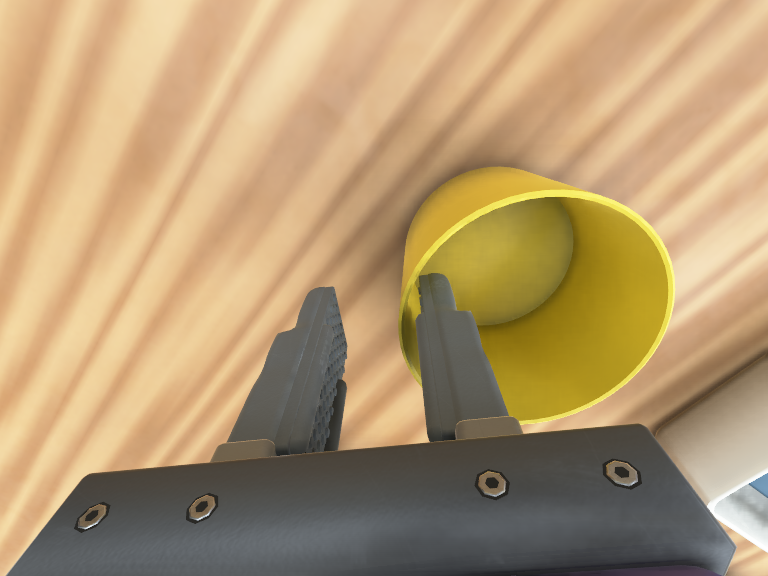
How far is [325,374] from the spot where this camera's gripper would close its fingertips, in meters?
0.042

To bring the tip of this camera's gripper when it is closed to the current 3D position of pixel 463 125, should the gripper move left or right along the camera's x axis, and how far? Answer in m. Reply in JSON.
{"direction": "right", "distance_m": 0.035}

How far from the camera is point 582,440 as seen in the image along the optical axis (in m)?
0.061

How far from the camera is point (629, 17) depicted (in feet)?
0.501

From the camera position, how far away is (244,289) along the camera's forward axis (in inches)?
8.13

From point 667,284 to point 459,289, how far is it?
0.087m

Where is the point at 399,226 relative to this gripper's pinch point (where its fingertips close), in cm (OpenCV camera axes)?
(0.8, -3.9, 3.7)

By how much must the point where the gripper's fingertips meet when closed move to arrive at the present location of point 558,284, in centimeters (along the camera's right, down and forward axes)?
(8.6, -1.1, 4.0)

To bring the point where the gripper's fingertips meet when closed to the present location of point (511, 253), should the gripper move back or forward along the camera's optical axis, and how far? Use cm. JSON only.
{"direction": "forward", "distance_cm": 3.3}

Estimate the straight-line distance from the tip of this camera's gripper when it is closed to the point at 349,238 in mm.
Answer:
55

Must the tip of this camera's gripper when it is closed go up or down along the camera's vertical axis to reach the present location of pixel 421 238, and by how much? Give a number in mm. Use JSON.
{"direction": "up", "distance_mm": 27}

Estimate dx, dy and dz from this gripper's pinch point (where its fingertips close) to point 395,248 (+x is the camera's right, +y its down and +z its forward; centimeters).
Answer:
(0.7, -2.9, 4.2)

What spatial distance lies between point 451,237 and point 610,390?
0.290 feet

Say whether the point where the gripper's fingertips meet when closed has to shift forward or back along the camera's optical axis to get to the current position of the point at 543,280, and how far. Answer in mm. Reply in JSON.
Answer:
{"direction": "forward", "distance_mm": 39}

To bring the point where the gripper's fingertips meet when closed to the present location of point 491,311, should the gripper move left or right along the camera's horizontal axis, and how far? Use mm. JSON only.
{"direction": "right", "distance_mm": 55}

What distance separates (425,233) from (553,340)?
85 millimetres

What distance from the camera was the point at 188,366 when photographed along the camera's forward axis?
0.229 metres

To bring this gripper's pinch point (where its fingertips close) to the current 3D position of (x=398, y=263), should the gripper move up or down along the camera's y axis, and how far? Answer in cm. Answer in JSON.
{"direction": "up", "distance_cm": 2.2}

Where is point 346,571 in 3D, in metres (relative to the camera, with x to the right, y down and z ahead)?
(-0.005, 0.035, 0.049)

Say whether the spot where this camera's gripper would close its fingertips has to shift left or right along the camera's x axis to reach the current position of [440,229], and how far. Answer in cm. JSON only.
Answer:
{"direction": "right", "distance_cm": 1.9}
